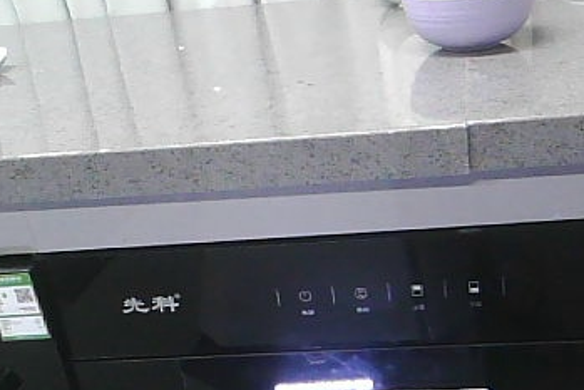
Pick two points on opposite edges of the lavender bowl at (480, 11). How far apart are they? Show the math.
Physical size ≈ 11.7 cm
Edge pixels: (408, 16), (531, 9)
Apparent size = √((531 − 408)² + (16 − 9)²) = 123 px
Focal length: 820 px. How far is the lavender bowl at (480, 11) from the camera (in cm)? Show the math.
Distance from the camera = focal length × physical size ÷ apparent size = 820 × 11.7 ÷ 123 = 78.0 cm
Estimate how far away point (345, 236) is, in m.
0.67
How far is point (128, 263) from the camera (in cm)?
70.0
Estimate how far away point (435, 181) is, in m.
0.64
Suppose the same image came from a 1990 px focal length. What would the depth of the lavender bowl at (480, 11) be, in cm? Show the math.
Distance from the camera = focal length × physical size ÷ apparent size = 1990 × 11.7 ÷ 123 = 189.3 cm
